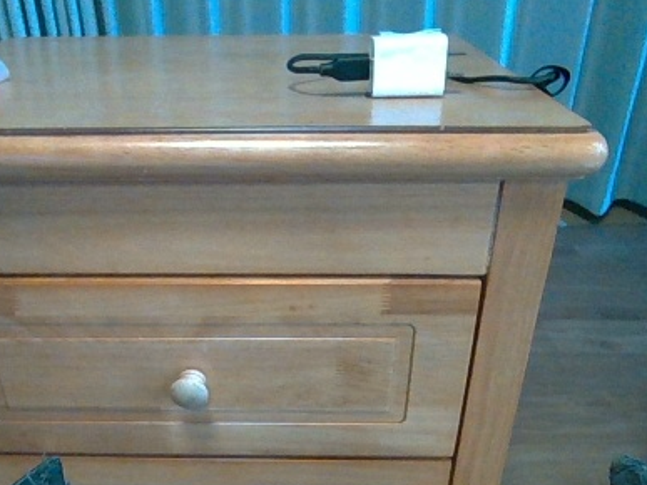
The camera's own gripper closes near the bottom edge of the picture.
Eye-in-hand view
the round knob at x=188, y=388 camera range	0.43 m
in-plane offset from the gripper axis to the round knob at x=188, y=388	left: 0.06 m and down: 0.18 m
